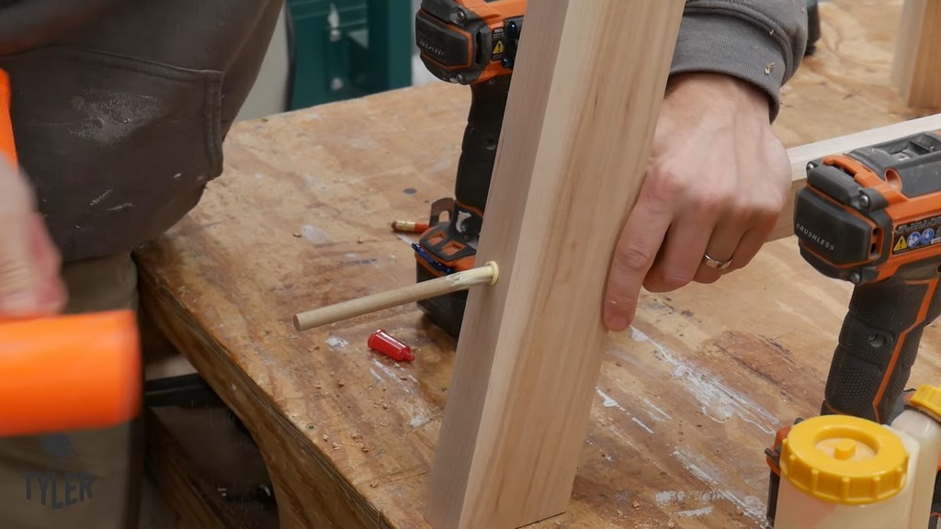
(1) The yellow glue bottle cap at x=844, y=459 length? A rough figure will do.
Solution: 7 cm.
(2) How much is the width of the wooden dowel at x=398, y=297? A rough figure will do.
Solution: 1 cm.
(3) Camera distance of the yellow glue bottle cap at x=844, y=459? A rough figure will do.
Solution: 81 cm.
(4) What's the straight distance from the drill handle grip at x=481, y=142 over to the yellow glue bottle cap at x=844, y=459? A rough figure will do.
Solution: 41 cm.
